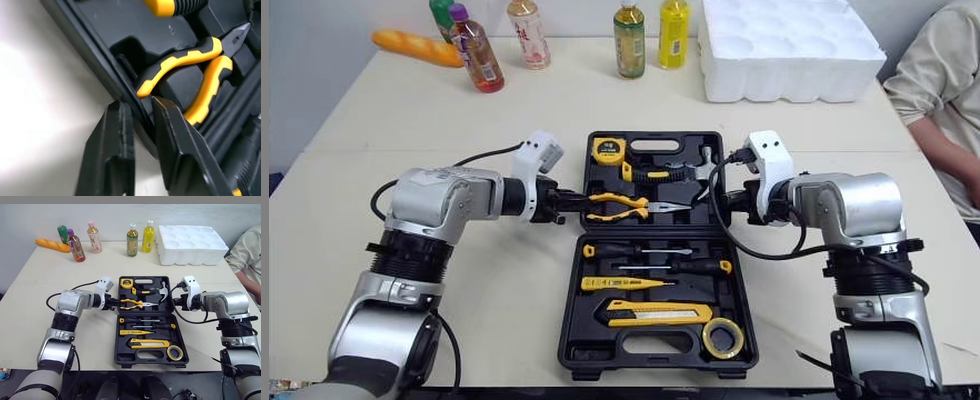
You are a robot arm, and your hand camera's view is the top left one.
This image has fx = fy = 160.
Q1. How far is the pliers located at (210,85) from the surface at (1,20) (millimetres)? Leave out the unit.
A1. 149

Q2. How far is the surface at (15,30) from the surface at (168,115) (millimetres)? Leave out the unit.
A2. 105

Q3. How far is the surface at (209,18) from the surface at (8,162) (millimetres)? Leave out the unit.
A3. 184

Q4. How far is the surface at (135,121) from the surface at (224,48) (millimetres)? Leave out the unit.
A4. 107

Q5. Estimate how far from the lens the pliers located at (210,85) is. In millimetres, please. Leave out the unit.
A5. 122

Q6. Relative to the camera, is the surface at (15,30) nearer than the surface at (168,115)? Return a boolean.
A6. False

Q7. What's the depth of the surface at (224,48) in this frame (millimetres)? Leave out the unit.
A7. 138

